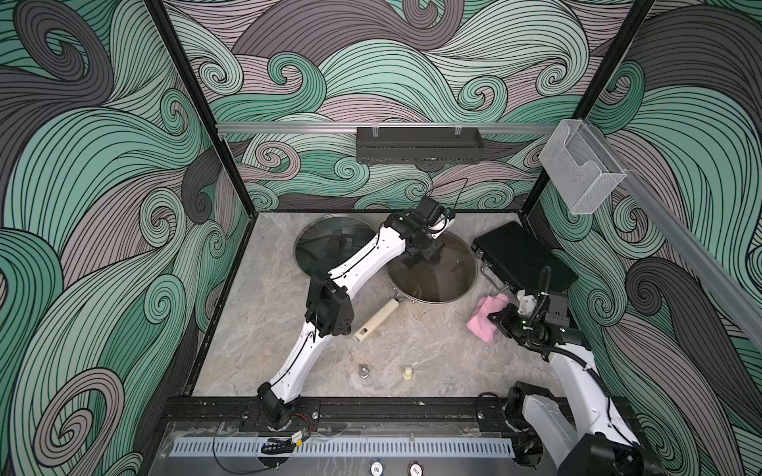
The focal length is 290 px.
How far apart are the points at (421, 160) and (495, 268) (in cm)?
45.6
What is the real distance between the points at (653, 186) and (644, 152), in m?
0.093
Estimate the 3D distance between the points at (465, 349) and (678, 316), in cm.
49.3
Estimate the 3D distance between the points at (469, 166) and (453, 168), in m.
0.059
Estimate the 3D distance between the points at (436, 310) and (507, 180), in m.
0.617
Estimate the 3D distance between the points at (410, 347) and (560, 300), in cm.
42.6
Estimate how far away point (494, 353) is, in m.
0.858
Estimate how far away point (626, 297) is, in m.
0.785
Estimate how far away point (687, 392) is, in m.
0.632
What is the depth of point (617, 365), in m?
0.808
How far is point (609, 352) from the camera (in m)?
0.840
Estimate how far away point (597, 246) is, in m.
0.883
